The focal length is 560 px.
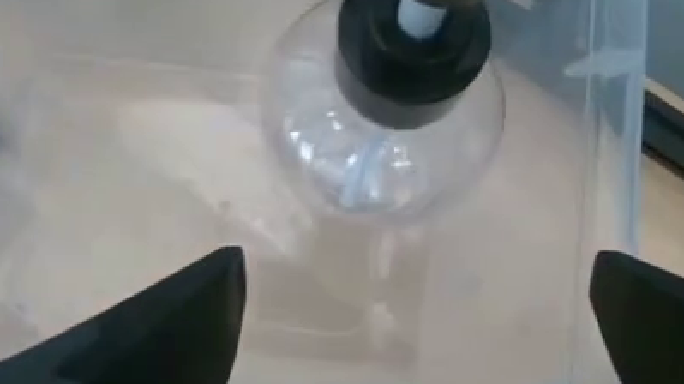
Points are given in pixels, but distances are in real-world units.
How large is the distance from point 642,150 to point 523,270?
0.09m

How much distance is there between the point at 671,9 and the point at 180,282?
12.13 inches

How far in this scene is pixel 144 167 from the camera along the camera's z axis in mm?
281

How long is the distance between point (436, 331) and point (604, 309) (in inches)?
7.14

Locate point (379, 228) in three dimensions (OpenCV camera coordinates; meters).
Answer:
(0.019, 0.018, 0.278)

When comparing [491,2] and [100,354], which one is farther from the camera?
[491,2]

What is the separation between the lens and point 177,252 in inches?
10.94

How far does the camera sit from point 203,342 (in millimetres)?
87

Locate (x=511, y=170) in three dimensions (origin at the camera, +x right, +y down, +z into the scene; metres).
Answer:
(0.087, -0.011, 0.282)

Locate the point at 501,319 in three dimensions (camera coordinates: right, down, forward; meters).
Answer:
(0.080, 0.064, 0.276)

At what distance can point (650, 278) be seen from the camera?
0.291 ft

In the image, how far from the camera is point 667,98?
28.5 cm

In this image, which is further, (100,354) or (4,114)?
(4,114)

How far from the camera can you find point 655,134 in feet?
0.92

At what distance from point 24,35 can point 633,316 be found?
30.3 centimetres

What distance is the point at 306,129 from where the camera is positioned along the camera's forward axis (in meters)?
0.28

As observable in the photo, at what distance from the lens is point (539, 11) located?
0.29 meters

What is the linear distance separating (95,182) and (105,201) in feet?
0.04

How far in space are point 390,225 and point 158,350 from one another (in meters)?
0.21

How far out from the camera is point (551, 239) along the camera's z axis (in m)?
0.28
